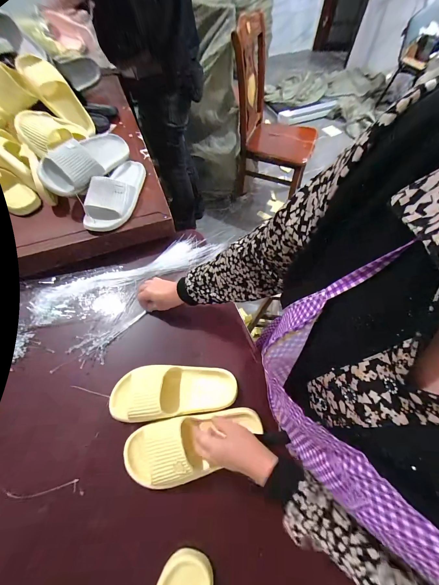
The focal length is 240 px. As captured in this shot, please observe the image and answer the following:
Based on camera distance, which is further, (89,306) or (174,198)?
(174,198)

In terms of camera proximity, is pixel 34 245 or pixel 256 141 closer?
pixel 34 245

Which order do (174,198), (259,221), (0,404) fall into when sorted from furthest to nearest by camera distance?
(259,221), (174,198), (0,404)

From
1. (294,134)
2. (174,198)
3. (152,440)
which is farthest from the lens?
(174,198)

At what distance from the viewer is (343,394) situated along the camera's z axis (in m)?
0.203

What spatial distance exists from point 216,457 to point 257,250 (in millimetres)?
335

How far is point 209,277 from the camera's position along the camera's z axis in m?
0.465

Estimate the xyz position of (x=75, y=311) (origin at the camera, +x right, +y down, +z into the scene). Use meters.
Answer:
(-0.355, 0.046, 0.593)

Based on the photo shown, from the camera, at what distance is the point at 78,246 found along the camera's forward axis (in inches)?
25.07

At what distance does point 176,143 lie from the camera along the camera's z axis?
4.787ft

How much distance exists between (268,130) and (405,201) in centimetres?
181.2

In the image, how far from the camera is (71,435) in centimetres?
47.7

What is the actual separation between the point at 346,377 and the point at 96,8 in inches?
52.91

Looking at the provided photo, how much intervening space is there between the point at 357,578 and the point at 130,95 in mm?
1552

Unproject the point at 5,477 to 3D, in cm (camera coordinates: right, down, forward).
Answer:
(-38.7, 33.5, 43.5)

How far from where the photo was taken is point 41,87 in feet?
2.504

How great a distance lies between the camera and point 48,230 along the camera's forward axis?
0.672 meters

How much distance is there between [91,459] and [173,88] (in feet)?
4.626

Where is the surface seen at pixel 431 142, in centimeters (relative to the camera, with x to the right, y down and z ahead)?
(14.5, -10.3, 16.5)

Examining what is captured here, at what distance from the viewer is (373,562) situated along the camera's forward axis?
0.809ft

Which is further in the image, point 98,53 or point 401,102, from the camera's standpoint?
point 98,53

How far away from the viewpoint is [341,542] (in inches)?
10.62

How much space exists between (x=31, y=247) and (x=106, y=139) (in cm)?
37.2
